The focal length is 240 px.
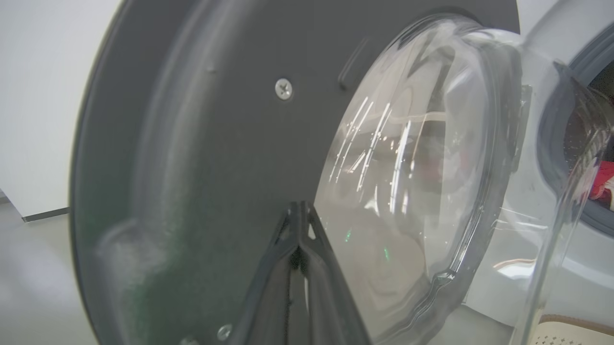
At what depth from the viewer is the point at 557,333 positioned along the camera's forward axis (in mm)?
365
